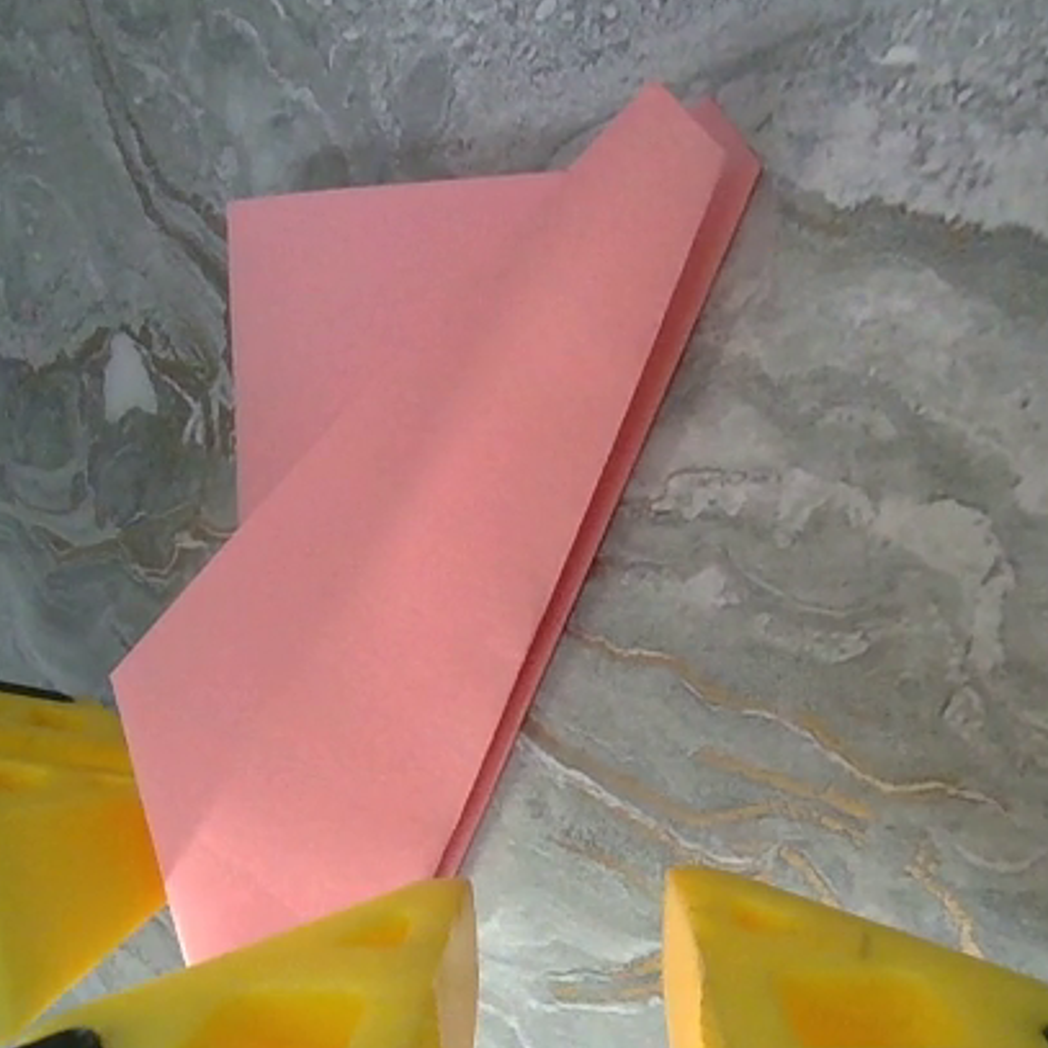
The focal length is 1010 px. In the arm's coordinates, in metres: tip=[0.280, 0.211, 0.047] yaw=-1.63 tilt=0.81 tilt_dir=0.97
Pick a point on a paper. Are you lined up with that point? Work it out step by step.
Paper: pixel (462, 346)
Where the gripper would land if lowered straight down: (753, 829)
Gap right in the picture ≈ -0.040 m
Gap up in the picture ≈ 0.059 m
Picture right, in the arm's axes = (cos(yaw), sin(yaw)) = (cos(-1.63), sin(-1.63)) = (-0.059, -0.998)
Picture up, in the arm's axes = (-sin(yaw), cos(yaw)) = (0.998, -0.059)
Move = gap right * picture right + gap up * picture up = -0.040 * (-0.059, -0.998) + 0.059 * (0.998, -0.059) = (0.061, 0.036) m
Goal = tip + move = (0.280, 0.211) + (0.061, 0.036) = (0.341, 0.247) m
Distance to move = sqrt(0.061^2 + 0.036^2) = 0.071 m
Lined up (within 0.02 m)? 0.071 >= 0.02, so no
